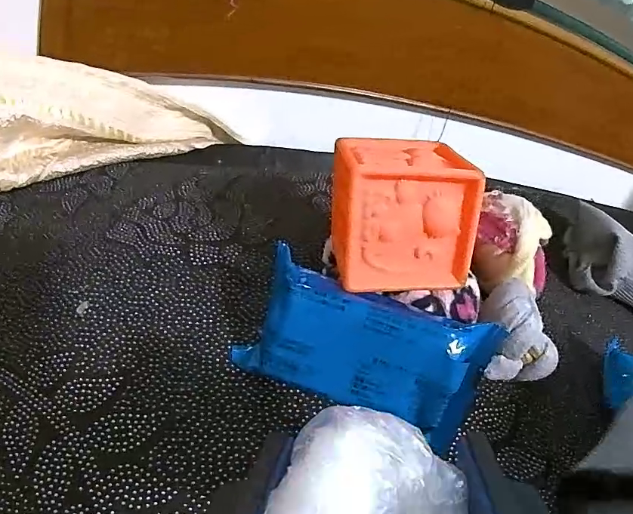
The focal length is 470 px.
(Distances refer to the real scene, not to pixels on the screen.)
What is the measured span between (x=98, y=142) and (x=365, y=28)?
20.9 cm

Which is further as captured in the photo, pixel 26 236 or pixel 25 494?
pixel 26 236

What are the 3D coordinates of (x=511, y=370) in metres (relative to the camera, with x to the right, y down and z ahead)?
(0.094, 0.054, 0.207)

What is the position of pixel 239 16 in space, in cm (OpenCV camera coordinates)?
(-5.9, -17.4, 30.2)

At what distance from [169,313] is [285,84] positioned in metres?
0.214

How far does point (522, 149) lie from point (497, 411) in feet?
1.012

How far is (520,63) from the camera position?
14.03 inches

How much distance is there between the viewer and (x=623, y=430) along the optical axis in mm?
154

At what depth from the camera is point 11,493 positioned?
0.128m

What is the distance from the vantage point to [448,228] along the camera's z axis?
172 mm

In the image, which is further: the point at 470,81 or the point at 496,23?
the point at 470,81

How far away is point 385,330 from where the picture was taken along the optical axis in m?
0.175

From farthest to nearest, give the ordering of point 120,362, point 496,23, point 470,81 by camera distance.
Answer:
point 470,81
point 496,23
point 120,362

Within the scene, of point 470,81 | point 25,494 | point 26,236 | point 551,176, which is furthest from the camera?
point 551,176

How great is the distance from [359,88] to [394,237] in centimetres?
22.9

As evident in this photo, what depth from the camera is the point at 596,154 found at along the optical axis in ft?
1.435

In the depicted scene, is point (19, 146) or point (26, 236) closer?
point (26, 236)

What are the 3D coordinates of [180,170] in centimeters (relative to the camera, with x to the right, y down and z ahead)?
(-9.6, -6.2, 31.6)

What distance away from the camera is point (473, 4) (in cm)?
31.7

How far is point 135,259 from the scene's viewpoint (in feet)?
0.768

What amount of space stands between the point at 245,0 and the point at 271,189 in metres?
0.142

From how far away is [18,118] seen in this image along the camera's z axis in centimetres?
25.2

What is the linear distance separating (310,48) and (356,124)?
0.081 meters
